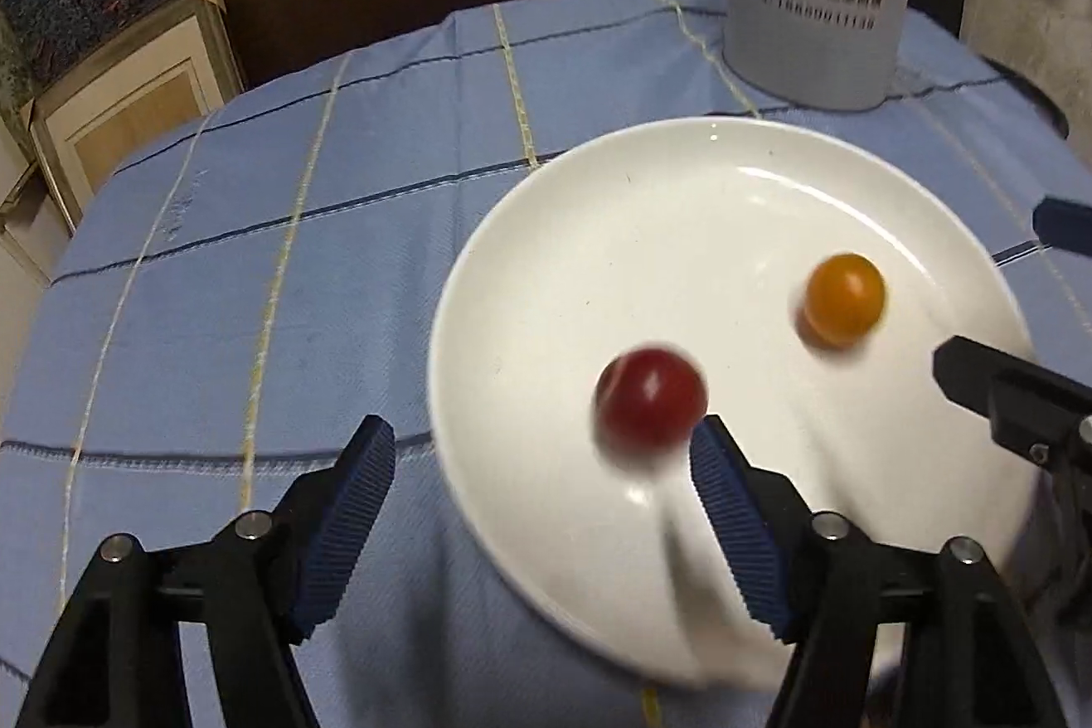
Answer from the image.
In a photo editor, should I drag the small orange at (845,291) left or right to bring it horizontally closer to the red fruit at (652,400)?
left

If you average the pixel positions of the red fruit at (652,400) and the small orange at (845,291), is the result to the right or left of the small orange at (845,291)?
left

